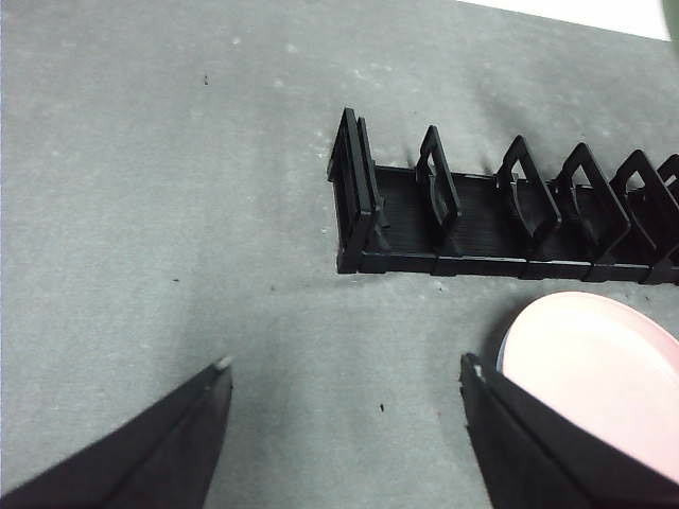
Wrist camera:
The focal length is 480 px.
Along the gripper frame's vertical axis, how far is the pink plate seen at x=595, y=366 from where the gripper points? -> 15.3 centimeters down
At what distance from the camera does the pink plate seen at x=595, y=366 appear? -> 39.6 centimeters
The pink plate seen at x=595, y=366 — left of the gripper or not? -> no
